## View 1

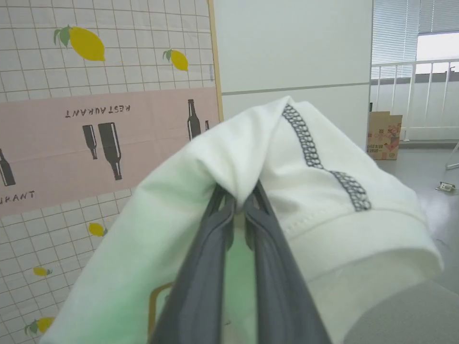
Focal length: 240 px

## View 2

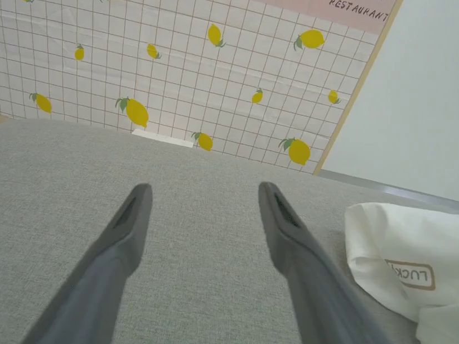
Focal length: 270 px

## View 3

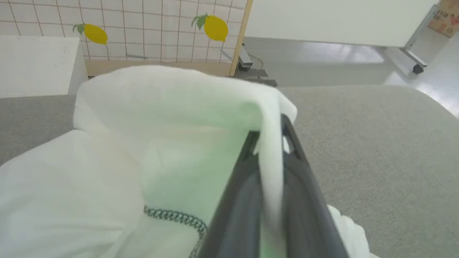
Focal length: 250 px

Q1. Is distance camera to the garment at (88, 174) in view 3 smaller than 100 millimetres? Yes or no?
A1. No.

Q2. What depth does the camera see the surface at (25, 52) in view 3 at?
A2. Seen from the camera, the surface at (25, 52) in view 3 lies at a depth of 631 millimetres.

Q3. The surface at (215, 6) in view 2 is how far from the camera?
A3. In camera coordinates, the surface at (215, 6) in view 2 has a depth of 761 millimetres.

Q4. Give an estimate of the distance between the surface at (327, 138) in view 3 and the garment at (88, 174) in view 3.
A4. A straight line from the surface at (327, 138) in view 3 to the garment at (88, 174) in view 3 would be 269 millimetres long.

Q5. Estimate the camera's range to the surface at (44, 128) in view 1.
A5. The surface at (44, 128) in view 1 has a depth from the camera of 621 millimetres.

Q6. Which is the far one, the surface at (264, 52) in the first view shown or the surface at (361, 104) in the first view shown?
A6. Of the surface at (264, 52) in the first view shown and the surface at (361, 104) in the first view shown, the camera is farther from the surface at (361, 104) in the first view shown.

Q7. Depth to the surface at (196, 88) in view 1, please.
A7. The depth of the surface at (196, 88) in view 1 is 771 millimetres.

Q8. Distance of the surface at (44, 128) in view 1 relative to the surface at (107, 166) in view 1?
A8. distance from the surface at (107, 166) in view 1 to the surface at (44, 128) in view 1 is roughly 191 millimetres

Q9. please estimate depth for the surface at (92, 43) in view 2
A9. The surface at (92, 43) in view 2 is at a depth of 791 millimetres.

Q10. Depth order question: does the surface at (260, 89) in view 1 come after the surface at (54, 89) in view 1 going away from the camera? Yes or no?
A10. Yes.

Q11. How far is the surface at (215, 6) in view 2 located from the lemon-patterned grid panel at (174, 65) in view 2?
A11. The real-world distance between the surface at (215, 6) in view 2 and the lemon-patterned grid panel at (174, 65) in view 2 is approximately 203 millimetres.

